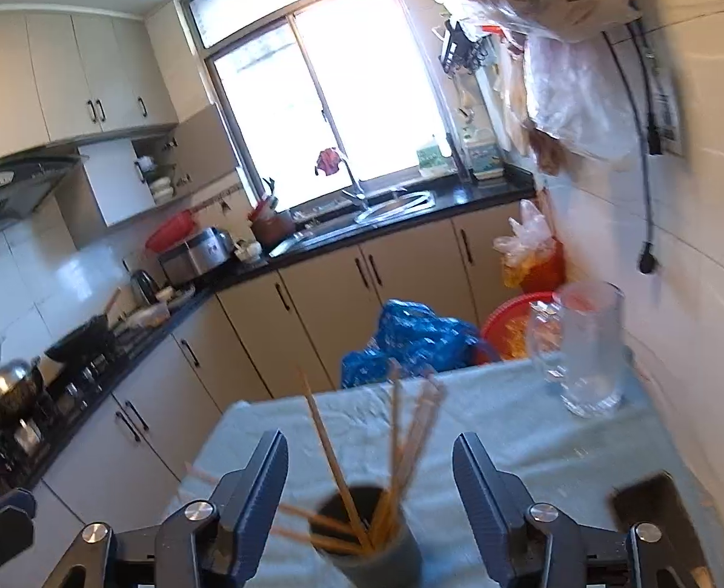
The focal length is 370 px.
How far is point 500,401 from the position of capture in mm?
465

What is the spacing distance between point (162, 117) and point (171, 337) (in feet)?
4.266

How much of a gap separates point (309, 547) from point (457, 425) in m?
0.244

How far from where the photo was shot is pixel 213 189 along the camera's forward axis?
6.557 ft

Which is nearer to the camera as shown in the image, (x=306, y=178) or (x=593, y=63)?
(x=593, y=63)

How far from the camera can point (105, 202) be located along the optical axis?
1.356 m

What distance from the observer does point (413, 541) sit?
0.271m

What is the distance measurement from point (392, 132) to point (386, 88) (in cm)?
25.1

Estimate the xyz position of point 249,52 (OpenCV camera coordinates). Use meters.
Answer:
(-0.649, -1.434, 1.770)

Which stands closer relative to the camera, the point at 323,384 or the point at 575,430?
the point at 575,430

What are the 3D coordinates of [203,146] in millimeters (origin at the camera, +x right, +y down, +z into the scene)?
(-903, -873, 1898)

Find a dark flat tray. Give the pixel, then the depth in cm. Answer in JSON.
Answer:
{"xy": [661, 505], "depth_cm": 22.4}

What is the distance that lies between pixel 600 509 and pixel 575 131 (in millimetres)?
522

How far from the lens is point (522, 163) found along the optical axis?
1293 millimetres

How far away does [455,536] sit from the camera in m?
0.305

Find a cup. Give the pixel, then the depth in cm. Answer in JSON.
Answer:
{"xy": [382, 560], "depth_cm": 23.4}

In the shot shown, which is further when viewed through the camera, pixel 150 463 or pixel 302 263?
pixel 302 263

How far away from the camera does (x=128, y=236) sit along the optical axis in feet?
5.877

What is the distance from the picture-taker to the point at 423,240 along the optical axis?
139.2 centimetres

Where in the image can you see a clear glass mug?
(588, 348)
